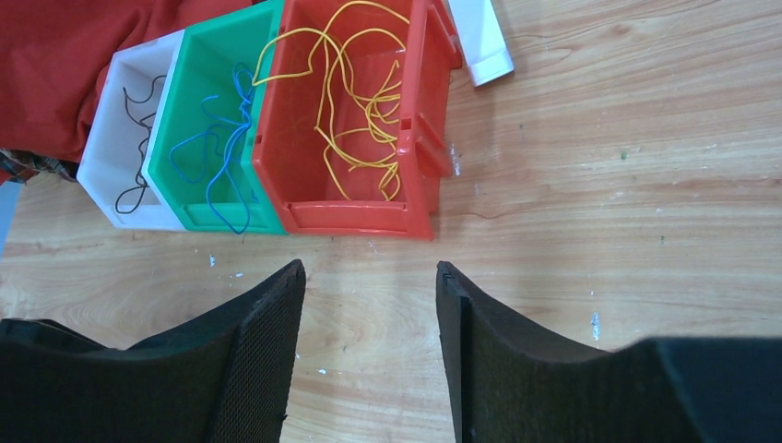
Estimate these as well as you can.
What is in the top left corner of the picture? It is a piece of crumpled red fabric.
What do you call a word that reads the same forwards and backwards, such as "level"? It is called a palindrome.
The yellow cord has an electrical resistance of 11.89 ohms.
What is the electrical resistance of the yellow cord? Its electrical resistance is 11.89 ohms.
Robot, how far forward along the gripper's axis is the white bin at (138, 220) from your fingertips? Tell me briefly. 0.170 metres along the approach axis.
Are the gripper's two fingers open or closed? Open
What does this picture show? A black two-fingered gripper is above a wooden surface with white, green and red bins holding cords, next to a piece of red fabric.
